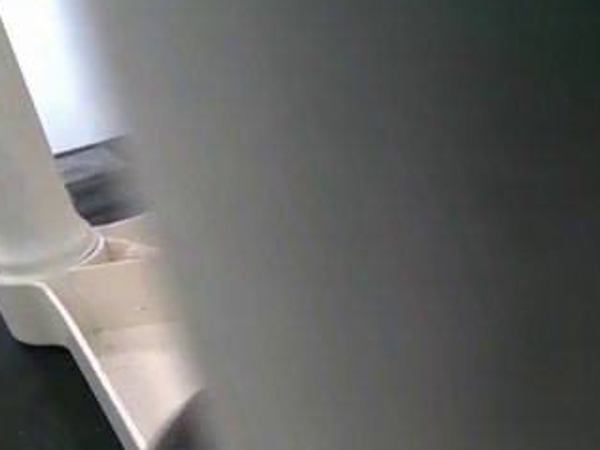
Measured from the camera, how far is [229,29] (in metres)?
0.04

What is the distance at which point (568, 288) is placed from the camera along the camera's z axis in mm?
45

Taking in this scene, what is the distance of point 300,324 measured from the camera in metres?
0.05

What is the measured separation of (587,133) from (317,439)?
2.9 cm

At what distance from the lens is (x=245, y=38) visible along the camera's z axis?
44 millimetres

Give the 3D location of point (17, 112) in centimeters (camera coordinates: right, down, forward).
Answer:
(-12.6, -5.0, 37.2)

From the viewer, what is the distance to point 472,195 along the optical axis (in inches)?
1.71

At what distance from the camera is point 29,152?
375 millimetres

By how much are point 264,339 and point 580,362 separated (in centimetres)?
2.2

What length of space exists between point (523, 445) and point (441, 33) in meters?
0.03

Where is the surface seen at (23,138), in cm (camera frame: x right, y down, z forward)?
(-12.5, -3.8, 37.4)

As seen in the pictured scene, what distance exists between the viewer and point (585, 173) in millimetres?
42

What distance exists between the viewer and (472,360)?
4.8 centimetres

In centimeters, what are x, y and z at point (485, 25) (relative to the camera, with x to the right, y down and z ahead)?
(1.0, -1.0, 4.0)

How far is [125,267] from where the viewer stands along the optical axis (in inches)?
14.19
